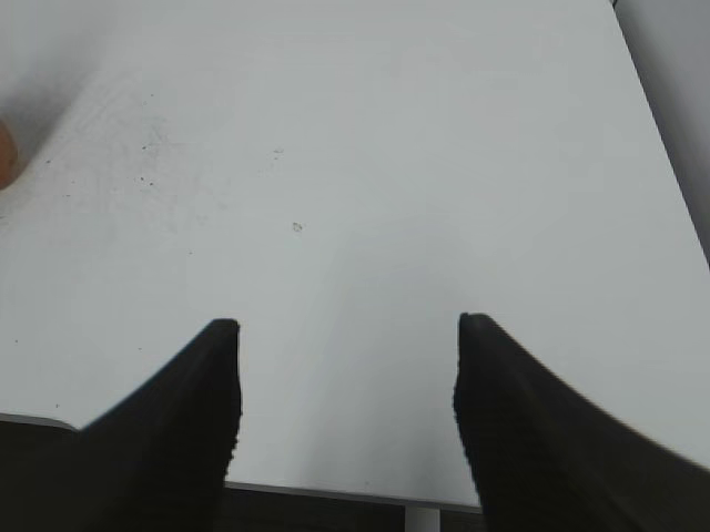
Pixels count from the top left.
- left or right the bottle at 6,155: left
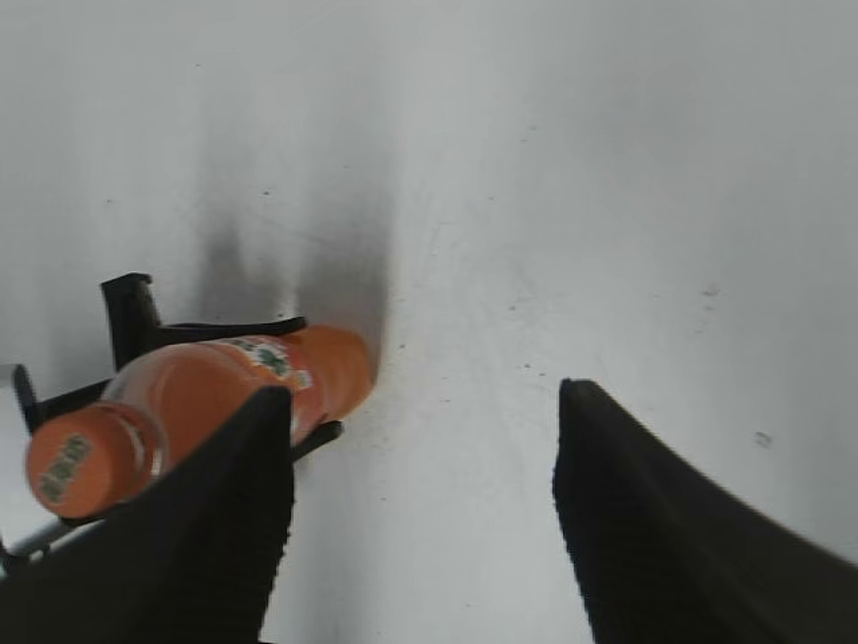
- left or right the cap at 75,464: left
